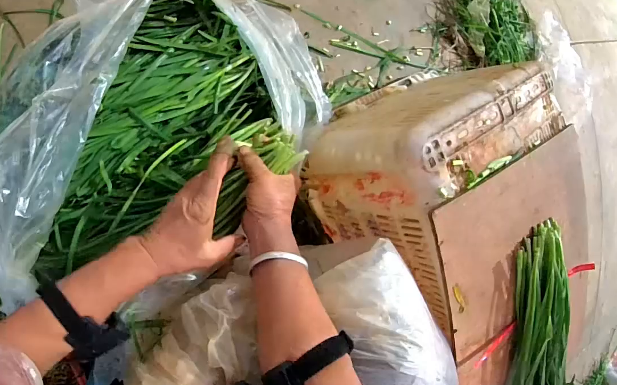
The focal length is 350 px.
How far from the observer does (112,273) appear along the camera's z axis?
294mm

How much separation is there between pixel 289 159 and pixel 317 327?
186 mm

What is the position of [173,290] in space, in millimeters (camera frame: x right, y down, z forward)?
(-176, 129, 423)

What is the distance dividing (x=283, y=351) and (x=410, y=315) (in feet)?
0.459

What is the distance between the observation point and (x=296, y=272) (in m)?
0.342

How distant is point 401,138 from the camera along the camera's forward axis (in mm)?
380

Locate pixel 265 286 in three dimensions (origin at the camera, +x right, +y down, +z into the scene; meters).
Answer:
(-0.041, 0.092, 0.333)

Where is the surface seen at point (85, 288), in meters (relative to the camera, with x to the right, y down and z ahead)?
(-0.209, 0.088, 0.272)

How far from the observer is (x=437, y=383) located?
317 millimetres

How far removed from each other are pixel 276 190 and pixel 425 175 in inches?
6.64

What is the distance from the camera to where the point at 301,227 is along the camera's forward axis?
0.683m

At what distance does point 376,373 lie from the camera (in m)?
0.302

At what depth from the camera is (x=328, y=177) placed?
0.589 metres

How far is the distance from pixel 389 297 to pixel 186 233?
0.696 ft

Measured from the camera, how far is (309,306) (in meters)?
0.314

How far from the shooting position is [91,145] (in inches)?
16.14

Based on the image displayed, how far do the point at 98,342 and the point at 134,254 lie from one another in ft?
0.368
